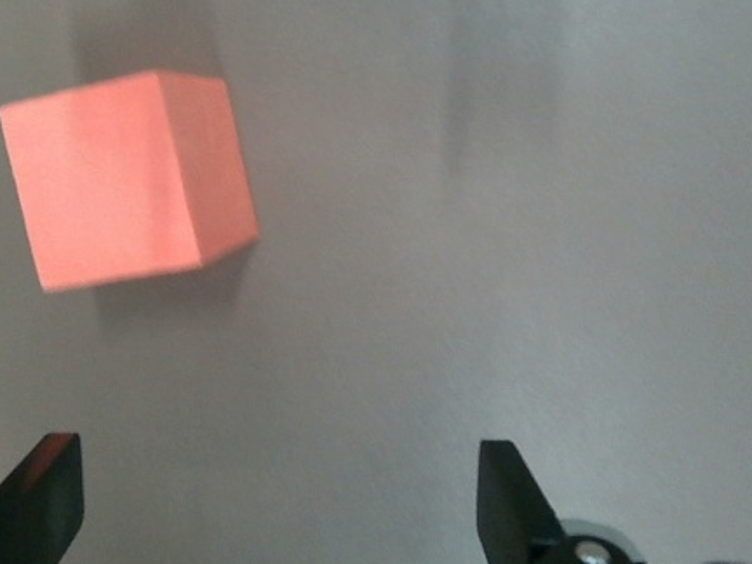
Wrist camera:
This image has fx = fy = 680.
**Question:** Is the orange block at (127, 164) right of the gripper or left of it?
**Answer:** Left.

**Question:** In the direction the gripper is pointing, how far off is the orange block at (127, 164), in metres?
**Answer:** 0.056 metres.

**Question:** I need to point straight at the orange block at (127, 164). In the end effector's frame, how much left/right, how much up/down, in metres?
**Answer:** Left 0.052 metres, then up 0.075 metres.

